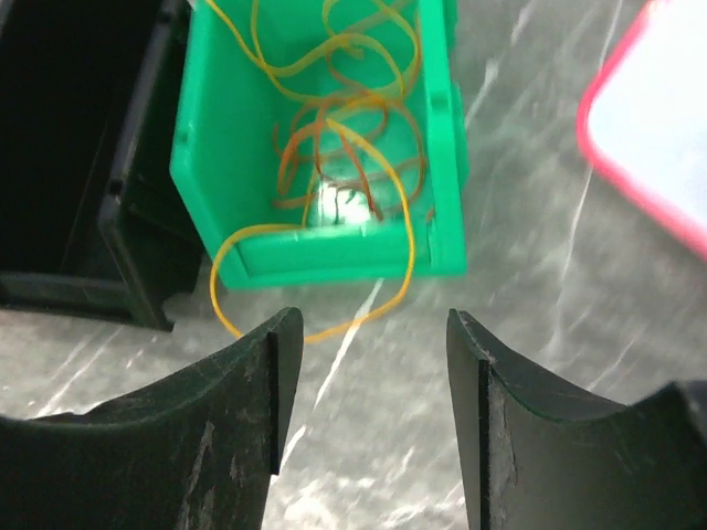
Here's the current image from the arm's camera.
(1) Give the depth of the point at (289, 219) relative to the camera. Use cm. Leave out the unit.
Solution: 28
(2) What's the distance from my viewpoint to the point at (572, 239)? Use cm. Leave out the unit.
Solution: 23
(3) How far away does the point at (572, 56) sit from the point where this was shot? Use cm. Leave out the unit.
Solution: 26
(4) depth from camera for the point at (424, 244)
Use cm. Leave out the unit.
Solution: 21
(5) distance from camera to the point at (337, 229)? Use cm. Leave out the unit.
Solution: 22
